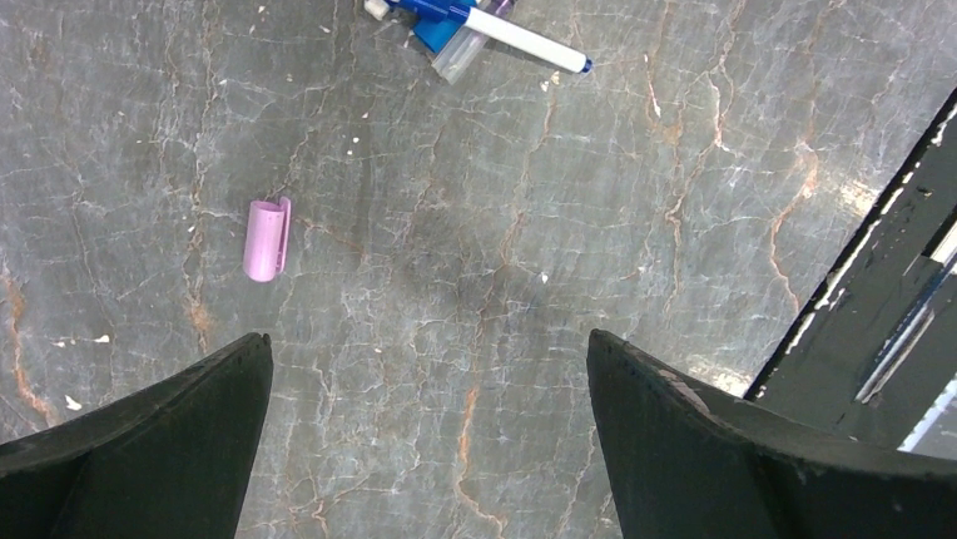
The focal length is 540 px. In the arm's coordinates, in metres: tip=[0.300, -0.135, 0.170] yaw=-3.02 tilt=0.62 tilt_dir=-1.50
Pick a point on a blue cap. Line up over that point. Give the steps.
Blue cap: at (435, 34)
Going straight down, the gripper lands at: (420, 233)
Gap right in the picture ~ 0.008 m
Gap up in the picture ~ 0.102 m
Picture right, in the arm's axes = (cos(yaw), sin(yaw)) = (cos(-3.02), sin(-3.02)) = (-0.993, -0.121)
Picture up, in the arm's axes = (-sin(yaw), cos(yaw)) = (0.121, -0.993)
Move = gap right * picture right + gap up * picture up = 0.008 * (-0.993, -0.121) + 0.102 * (0.121, -0.993) = (0.004, -0.102) m
Goal = tip + move = (0.300, -0.135) + (0.004, -0.102) = (0.304, -0.237) m
Length of the move = sqrt(0.004**2 + (-0.102)**2) = 0.102 m
Already lined up (within 0.02 m)? 0.102 >= 0.02, so no
